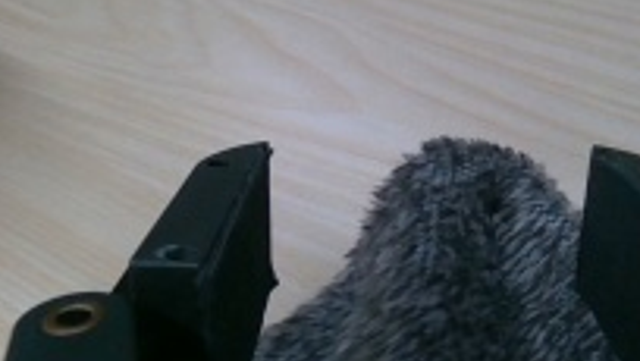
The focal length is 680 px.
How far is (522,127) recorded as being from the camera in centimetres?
19.3

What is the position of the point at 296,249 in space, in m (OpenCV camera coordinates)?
(-0.006, 0.018, 0.185)

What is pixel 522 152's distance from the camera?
18.7 cm

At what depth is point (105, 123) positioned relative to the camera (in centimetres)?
22.4

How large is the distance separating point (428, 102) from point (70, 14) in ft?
0.471

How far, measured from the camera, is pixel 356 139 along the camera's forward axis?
0.662ft

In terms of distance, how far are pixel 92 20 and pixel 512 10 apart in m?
0.152

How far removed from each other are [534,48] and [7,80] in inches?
7.12

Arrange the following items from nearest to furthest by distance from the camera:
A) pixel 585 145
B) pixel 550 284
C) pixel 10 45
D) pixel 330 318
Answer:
pixel 550 284 → pixel 330 318 → pixel 585 145 → pixel 10 45

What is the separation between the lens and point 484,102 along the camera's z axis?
201mm

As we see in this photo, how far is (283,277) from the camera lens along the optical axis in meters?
0.181

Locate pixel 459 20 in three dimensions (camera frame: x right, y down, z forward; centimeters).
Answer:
(4.7, -5.3, 22.1)

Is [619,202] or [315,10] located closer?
[619,202]

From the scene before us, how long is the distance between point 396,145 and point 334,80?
34mm

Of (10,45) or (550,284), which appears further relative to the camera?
(10,45)

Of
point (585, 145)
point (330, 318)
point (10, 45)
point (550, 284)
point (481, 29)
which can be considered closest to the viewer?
point (550, 284)

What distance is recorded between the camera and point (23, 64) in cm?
24.8

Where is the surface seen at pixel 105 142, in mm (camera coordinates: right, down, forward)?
(-67, -12, 220)

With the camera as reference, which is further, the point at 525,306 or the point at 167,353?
the point at 525,306

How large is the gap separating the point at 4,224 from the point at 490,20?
163 mm

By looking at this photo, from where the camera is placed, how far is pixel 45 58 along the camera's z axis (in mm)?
248

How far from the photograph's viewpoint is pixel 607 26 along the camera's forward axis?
8.21 inches
